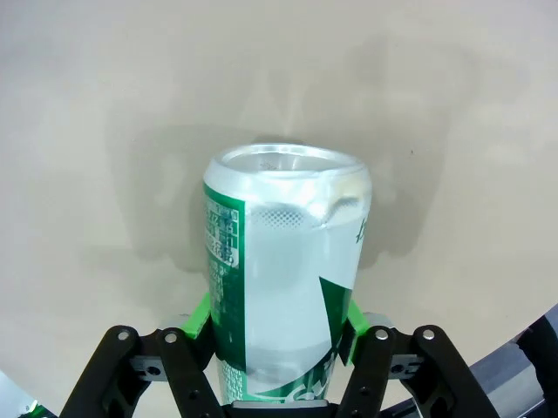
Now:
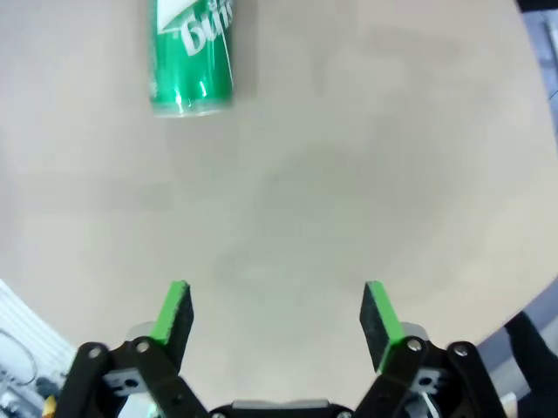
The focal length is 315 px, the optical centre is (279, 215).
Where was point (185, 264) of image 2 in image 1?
out of view
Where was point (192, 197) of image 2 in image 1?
out of view
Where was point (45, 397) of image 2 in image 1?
out of view
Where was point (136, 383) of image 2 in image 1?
on the gripper
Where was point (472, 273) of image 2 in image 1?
[491, 147]
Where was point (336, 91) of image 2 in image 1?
out of view
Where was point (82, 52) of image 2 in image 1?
out of view
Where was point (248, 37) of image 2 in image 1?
out of view
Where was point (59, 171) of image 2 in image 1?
out of view
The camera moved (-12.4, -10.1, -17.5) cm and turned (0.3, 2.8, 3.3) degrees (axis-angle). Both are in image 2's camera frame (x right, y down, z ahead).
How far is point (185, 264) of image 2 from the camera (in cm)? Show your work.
Same point in image 1: out of view, so can't triangulate
Estimated depth ≈ 26.0 cm
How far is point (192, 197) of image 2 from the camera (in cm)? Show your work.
Same point in image 1: out of view, so can't triangulate
Estimated depth ≈ 23.5 cm
